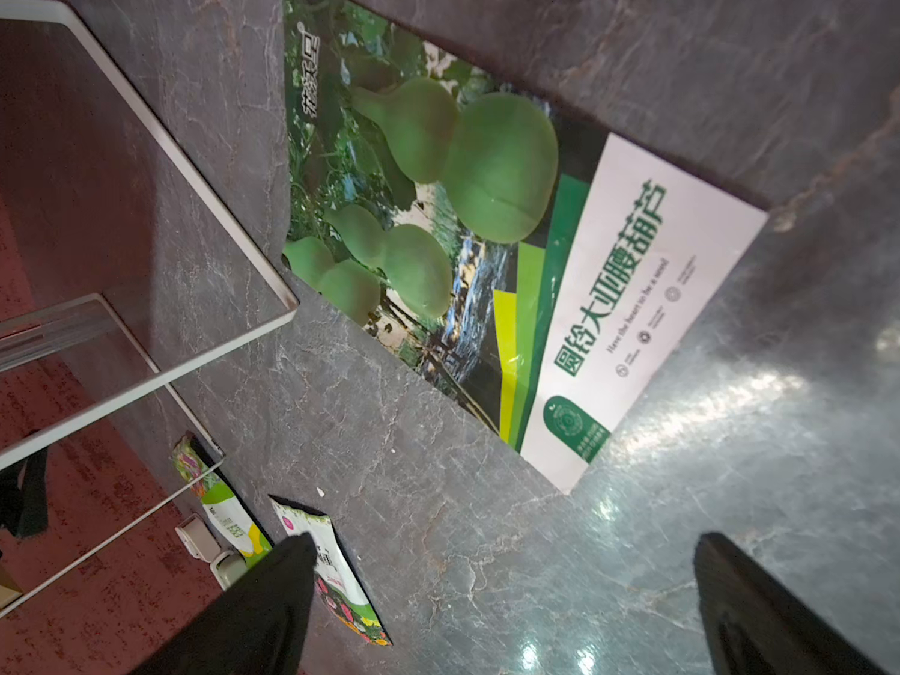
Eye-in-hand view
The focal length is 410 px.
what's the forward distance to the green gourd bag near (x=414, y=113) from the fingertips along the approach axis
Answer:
Around 3.7 inches.
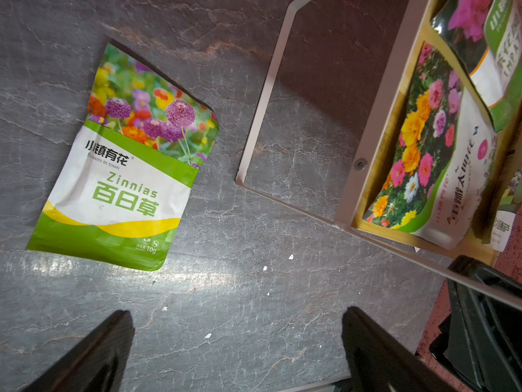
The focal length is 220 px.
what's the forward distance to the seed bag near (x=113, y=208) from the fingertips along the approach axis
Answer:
Around 4.8 inches.
